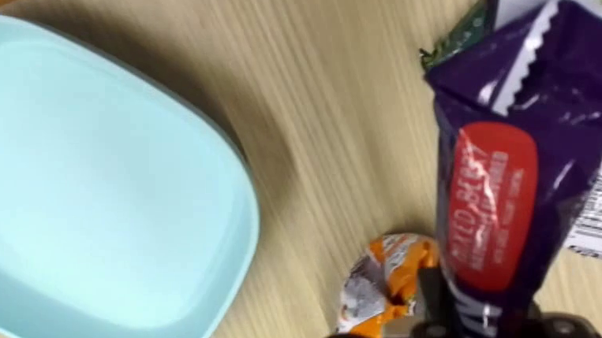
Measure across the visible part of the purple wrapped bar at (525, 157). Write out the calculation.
Physical size ~ 3.6 cm
Edge pixels: (434, 105), (587, 192)
Apparent size = sqrt((587 - 434)**2 + (192 - 105)**2) = 176 px
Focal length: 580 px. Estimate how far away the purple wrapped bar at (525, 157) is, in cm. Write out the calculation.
Depth = focal length * physical size / apparent size = 580 * 3.6 / 176 = 11.9 cm
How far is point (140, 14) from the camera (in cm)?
27.7
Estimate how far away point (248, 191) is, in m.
0.284
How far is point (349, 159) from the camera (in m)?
0.301
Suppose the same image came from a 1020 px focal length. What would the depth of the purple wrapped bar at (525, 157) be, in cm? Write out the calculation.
Depth = focal length * physical size / apparent size = 1020 * 3.6 / 176 = 20.9 cm
